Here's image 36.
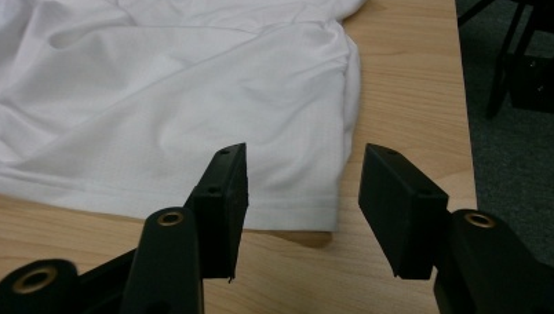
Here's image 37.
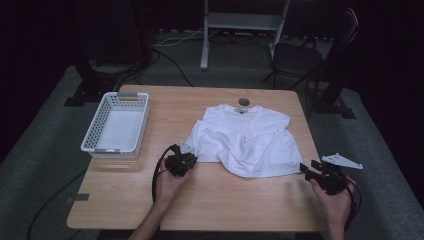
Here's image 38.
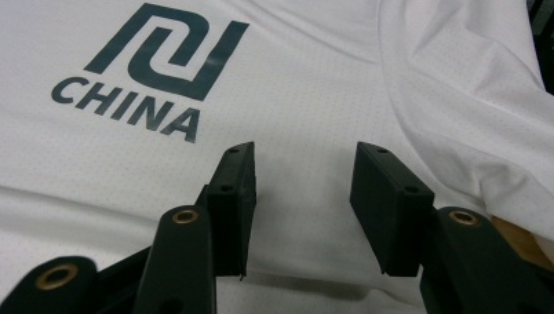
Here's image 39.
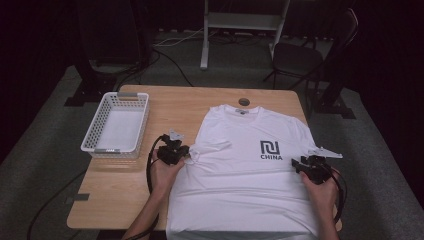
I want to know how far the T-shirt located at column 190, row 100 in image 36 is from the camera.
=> Estimated at 7.7 in.
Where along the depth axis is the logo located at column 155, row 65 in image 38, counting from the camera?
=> Maybe 5.8 in.
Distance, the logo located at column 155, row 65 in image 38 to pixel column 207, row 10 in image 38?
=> roughly 1.9 in
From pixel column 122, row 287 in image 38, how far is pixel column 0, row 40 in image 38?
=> Estimated: 6.9 in.
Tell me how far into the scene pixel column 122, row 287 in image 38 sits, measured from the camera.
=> The camera is 2.4 in from pixel column 122, row 287 in image 38.
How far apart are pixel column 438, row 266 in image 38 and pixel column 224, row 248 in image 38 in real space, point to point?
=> Best guess: 1.9 in.
